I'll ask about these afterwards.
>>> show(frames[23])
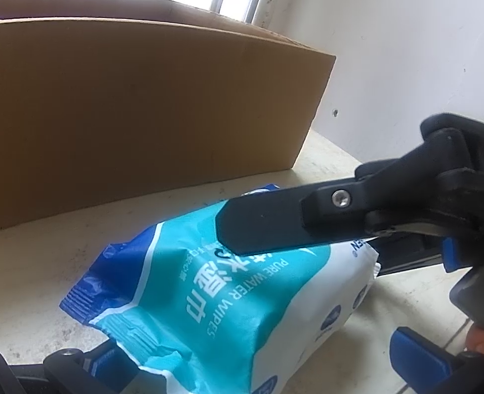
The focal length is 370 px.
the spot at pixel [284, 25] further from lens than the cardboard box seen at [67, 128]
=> yes
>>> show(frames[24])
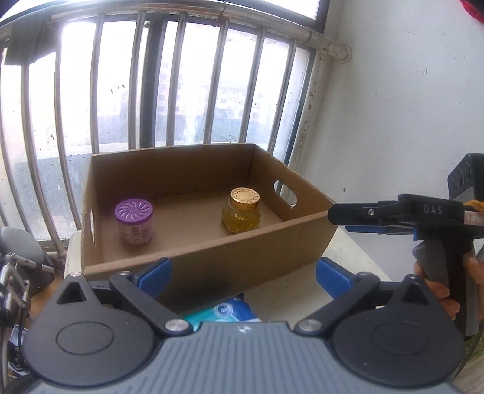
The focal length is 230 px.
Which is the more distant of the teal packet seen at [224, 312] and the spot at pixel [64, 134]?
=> the spot at pixel [64, 134]
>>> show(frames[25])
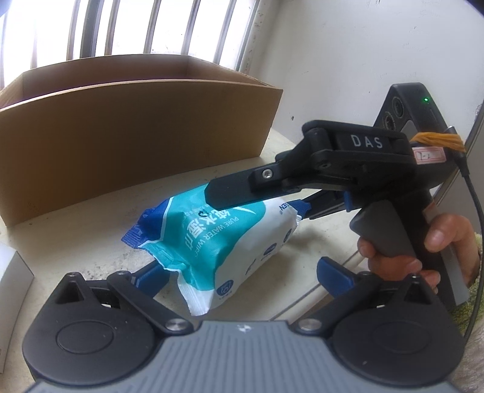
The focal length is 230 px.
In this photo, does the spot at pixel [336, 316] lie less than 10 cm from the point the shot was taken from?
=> yes
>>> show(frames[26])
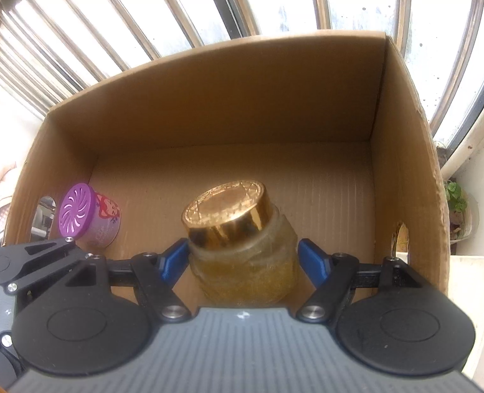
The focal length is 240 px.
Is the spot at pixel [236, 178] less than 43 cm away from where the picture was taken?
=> yes
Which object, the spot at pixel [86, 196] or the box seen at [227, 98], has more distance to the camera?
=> the spot at pixel [86, 196]
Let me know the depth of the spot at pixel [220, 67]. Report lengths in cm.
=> 15.5 cm
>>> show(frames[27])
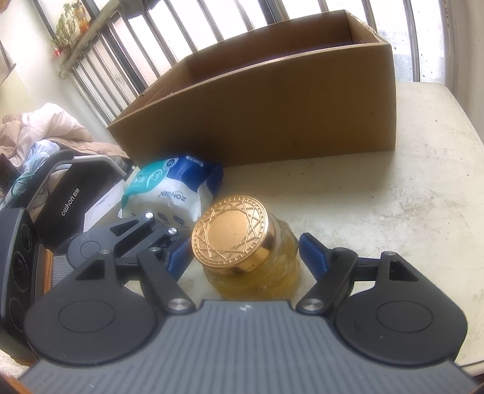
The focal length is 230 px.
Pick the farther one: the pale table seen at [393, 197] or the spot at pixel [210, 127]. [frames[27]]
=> the spot at pixel [210, 127]
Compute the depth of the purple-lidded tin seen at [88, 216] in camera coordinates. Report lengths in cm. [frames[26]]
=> 21.2 cm
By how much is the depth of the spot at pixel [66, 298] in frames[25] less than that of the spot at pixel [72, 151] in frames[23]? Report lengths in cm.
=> 15.4 cm
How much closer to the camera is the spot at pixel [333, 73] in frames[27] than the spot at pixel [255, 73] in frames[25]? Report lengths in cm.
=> 73.7 cm
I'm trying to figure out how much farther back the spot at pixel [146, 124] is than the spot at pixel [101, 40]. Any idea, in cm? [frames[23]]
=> 5.3 cm
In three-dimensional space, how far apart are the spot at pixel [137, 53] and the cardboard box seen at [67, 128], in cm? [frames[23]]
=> 6.3 cm
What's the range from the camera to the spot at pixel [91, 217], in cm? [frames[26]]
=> 21.8 cm
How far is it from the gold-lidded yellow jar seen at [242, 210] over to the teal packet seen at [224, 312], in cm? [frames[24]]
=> 22.3 cm
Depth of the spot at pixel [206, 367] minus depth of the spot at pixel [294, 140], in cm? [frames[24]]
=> -96.5 cm
